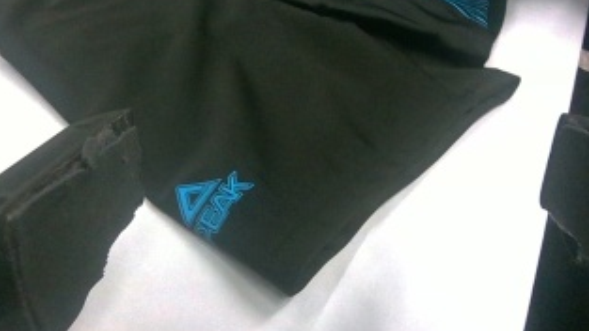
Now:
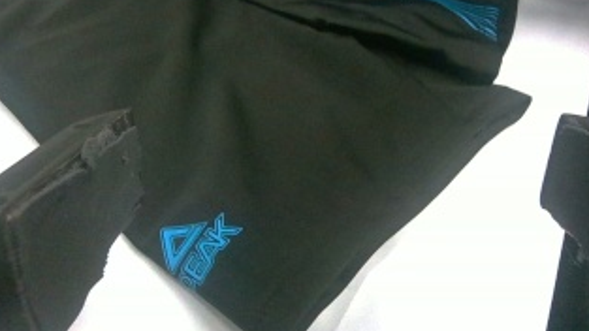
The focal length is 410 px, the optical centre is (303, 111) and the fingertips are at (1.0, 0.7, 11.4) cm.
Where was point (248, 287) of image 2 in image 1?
[260, 234]
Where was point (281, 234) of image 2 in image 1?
[289, 190]
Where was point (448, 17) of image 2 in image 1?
[442, 6]
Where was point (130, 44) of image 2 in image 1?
[141, 24]
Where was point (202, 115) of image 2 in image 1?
[211, 88]
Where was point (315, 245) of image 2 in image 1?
[321, 201]
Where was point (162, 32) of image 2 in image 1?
[172, 15]
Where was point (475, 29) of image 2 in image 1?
[467, 17]
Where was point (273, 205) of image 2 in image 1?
[282, 166]
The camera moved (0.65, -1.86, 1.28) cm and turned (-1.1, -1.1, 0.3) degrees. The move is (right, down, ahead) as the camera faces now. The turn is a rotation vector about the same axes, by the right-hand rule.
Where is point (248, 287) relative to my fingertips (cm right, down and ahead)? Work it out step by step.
Match in image 1: (260, 234)
Lens distortion: small
With the camera's turn undone = (260, 234) rotated by (1.1, 1.1, -0.3) degrees = (269, 225)
Disparity in y = 225 − 287 = -62 px
Pixels from centre = 225 − 111 = 114 px
Depth = (focal length × move down − pixels from centre × move ahead) ÷ disparity = (410 × (-1.86) − 114 × 1.28) ÷ (-62) = (-762.6 − 145.92) ÷ (-62) = -908.52 ÷ (-62) = 14.7 cm
Right of the camera = (x − centre x) × depth ÷ focal length = (248 − 303) × 14.7 ÷ 410 = -2.0 cm
Down from the camera = (y − centre y) × depth ÷ focal length = (287 − 111) × 14.7 ÷ 410 = 6.3 cm
From the fingertips = (right, down, depth) − fingertips = (-2.0, 6.3, 14.7) − (1.0, 0.7, 11.4) = (-3.0, 5.6, 3.3) cm
If I closed now, would that point be between the fingertips? no
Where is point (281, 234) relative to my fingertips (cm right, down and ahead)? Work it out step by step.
Match in image 1: (289, 190)
Lens distortion: small
With the camera's turn undone = (289, 190) rotated by (1.1, 1.1, -0.3) degrees = (297, 182)
Disparity in y = 182 − 234 = -52 px
Pixels from centre = 182 − 111 = 71 px
Depth = (focal length × move down − pixels from centre × move ahead) ÷ disparity = (410 × (-1.86) − 71 × 1.28) ÷ (-52) = (-762.6 − 90.88) ÷ (-52) = -853.48 ÷ (-52) = 16.4 cm
Right of the camera = (x − centre x) × depth ÷ focal length = (281 − 303) × 16.4 ÷ 410 = -0.9 cm
Down from the camera = (y − centre y) × depth ÷ focal length = (234 − 111) × 16.4 ÷ 410 = 4.9 cm
From the fingertips = (right, down, depth) − fingertips = (-0.9, 4.9, 16.4) − (1.0, 0.7, 11.4) = (-1.9, 4.2, 5.0) cm
If I closed now, would that point be between the fingertips? no
